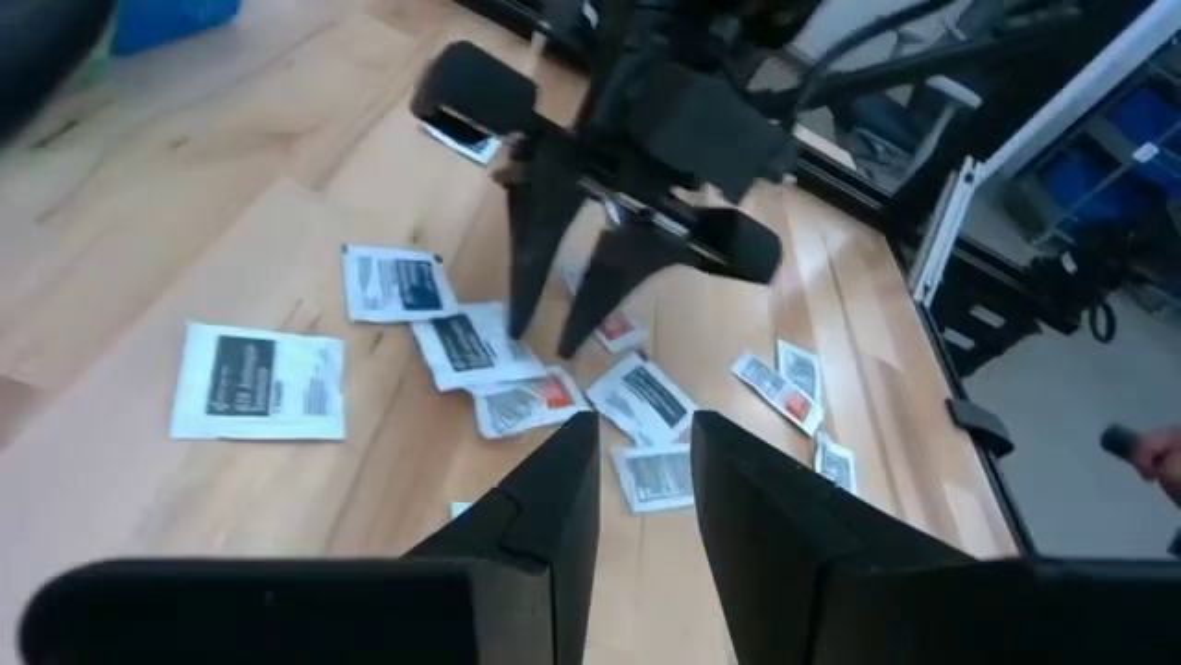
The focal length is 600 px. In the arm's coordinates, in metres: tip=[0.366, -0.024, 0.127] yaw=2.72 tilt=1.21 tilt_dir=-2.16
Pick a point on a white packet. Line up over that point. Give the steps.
White packet: at (261, 390)
Spot straight below the gripper: below the picture
Gap right in the picture: about -0.095 m
Gap up in the picture: about 0.085 m
Picture right, in the arm's axes = (cos(yaw), sin(yaw)) = (cos(2.72), sin(2.72)) = (-0.912, 0.409)
Picture up, in the arm's axes = (-sin(yaw), cos(yaw)) = (-0.409, -0.912)
Move = gap right * picture right + gap up * picture up = -0.095 * (-0.912, 0.409) + 0.085 * (-0.409, -0.912) = (0.052, -0.116) m
Goal = tip + move = (0.366, -0.024) + (0.052, -0.116) = (0.418, -0.140) m
Length of the move = sqrt(0.052^2 + (-0.116)^2) = 0.127 m
Lined up before moving (within 0.02 m)? 0.127 >= 0.02, so no
